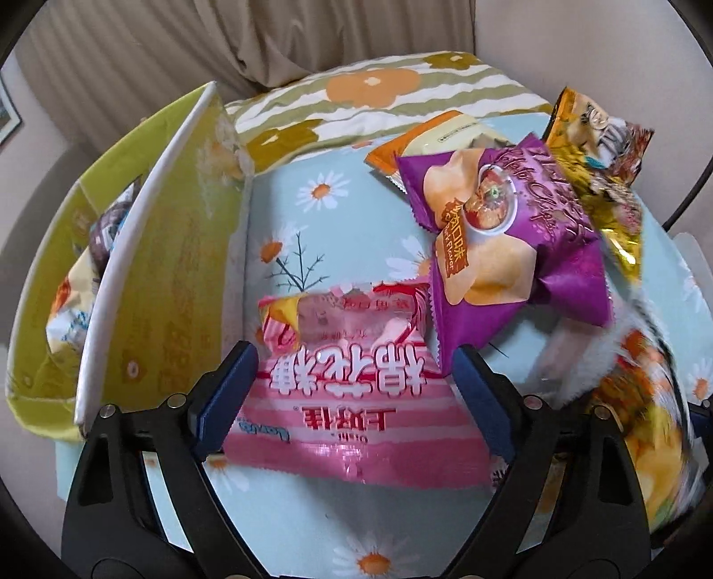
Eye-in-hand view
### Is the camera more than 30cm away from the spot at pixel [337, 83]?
Yes

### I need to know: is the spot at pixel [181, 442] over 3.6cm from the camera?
Yes

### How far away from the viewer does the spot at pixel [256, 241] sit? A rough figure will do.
Roughly 24cm

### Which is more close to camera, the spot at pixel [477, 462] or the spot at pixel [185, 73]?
The spot at pixel [477, 462]

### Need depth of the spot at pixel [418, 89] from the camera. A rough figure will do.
Roughly 67cm

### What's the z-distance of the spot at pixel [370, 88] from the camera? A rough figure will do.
Roughly 70cm

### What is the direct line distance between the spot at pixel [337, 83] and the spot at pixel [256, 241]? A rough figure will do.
Roughly 77cm

